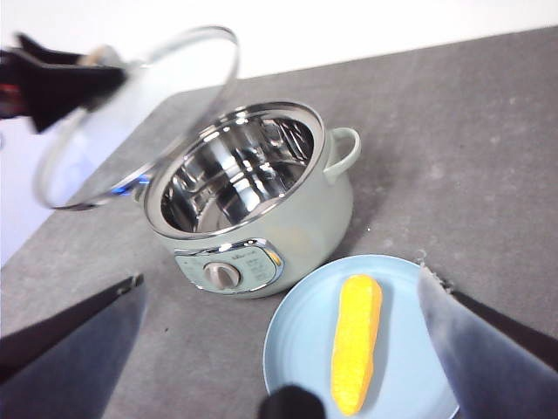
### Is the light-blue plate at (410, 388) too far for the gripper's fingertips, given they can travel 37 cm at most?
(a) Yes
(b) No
b

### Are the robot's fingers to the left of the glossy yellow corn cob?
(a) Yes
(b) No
a

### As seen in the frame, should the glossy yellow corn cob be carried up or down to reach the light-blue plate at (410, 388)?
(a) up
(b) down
b

